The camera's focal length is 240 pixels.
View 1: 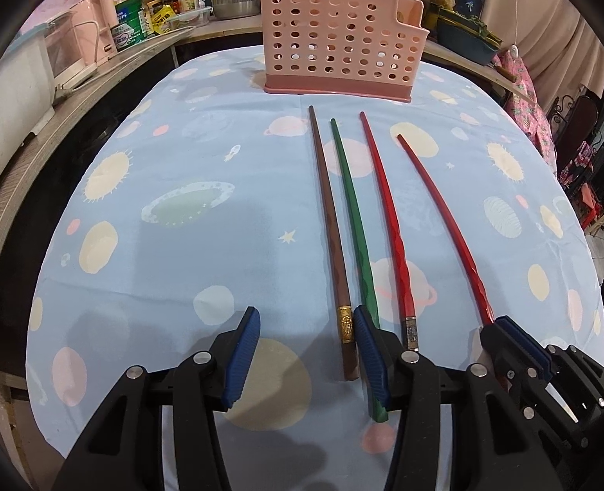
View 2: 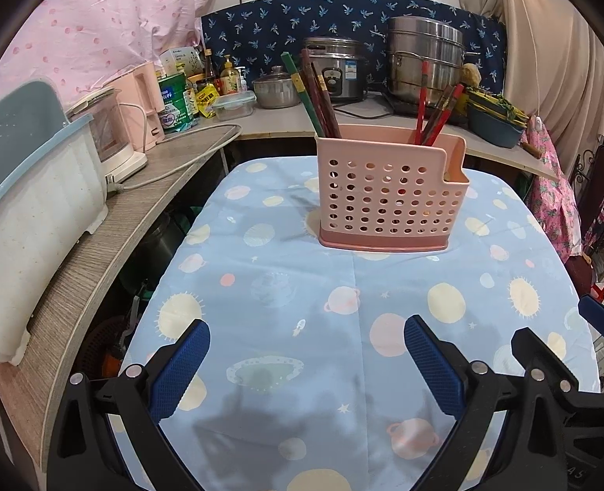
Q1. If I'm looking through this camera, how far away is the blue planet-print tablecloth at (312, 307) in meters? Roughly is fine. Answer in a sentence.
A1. It's 0.25 m away.

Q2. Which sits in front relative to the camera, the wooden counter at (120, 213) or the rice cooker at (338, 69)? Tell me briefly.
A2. Going with the wooden counter.

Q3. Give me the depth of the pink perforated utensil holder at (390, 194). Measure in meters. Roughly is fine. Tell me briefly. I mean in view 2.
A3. Approximately 0.25 m.

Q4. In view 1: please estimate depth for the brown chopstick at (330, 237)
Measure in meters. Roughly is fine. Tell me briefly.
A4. About 0.15 m from the camera.

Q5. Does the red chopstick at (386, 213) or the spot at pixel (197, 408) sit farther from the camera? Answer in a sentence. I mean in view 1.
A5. I think the red chopstick at (386, 213).

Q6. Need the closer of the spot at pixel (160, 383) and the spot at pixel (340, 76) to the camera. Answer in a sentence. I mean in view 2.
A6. That's the spot at pixel (160, 383).

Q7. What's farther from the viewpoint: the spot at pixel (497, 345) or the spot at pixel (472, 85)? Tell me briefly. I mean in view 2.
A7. the spot at pixel (472, 85)

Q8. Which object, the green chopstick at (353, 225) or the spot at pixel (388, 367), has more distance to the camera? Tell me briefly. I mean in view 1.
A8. The green chopstick at (353, 225), I'd say.

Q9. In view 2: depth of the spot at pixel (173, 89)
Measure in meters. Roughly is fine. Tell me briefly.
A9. 0.55 m from the camera.

